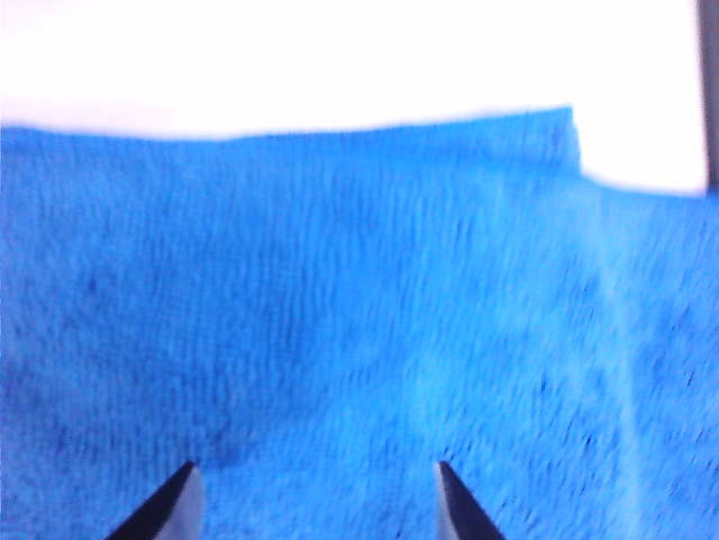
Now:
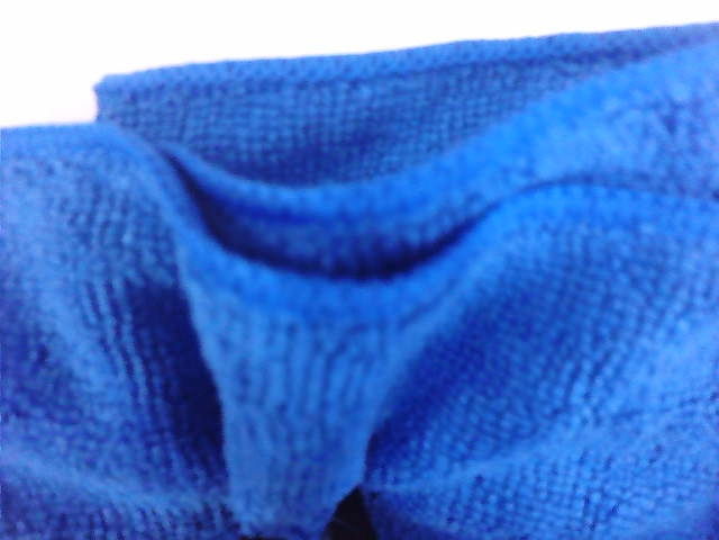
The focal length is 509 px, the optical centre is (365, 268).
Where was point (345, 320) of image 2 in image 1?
out of view
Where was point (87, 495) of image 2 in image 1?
out of view
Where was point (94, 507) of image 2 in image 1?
out of view
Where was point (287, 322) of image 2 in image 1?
out of view
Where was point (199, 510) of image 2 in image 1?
out of view
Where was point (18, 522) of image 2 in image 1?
out of view
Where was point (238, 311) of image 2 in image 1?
out of view
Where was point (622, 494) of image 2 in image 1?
out of view
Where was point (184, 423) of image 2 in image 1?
out of view
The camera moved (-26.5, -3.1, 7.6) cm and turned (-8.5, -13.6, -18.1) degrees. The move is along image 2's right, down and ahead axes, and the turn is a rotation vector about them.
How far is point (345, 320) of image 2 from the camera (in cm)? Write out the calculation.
Match in image 1: out of view, so can't triangulate
Depth ≈ 6.1 cm
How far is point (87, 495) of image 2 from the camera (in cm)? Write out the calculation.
Match in image 1: out of view, so can't triangulate
Depth ≈ 7.2 cm
